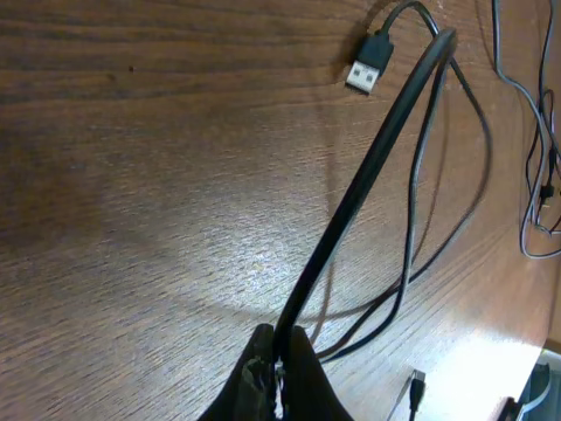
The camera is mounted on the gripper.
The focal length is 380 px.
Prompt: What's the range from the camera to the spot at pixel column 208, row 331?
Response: I'd estimate 13.8 centimeters.

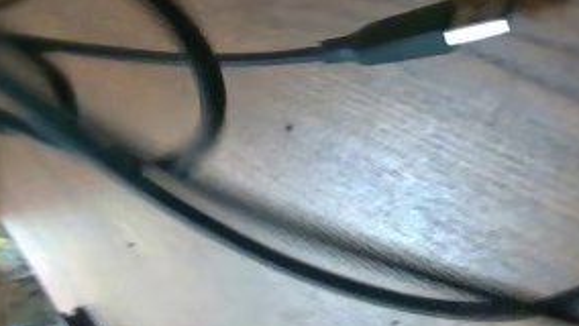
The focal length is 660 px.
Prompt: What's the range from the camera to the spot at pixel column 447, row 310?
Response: I'd estimate 20.4 centimeters.

